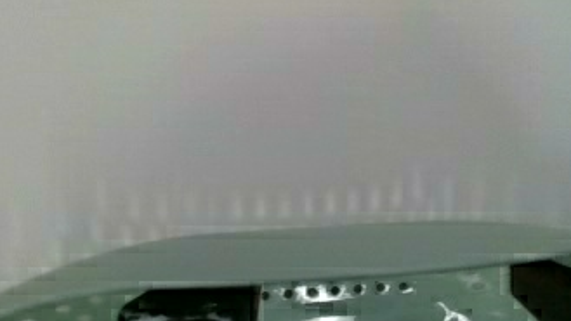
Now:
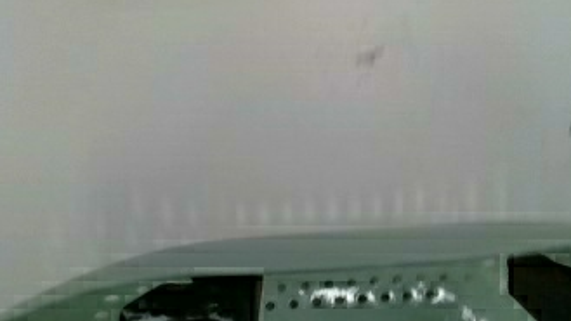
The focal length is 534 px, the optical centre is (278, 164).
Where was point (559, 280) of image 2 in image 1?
on the gripper
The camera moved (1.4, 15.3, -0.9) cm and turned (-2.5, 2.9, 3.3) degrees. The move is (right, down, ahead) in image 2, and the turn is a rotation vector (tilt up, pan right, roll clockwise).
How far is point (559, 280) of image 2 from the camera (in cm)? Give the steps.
In image 1: it moves with the camera, so can't triangulate
Estimated depth ≈ 14.3 cm
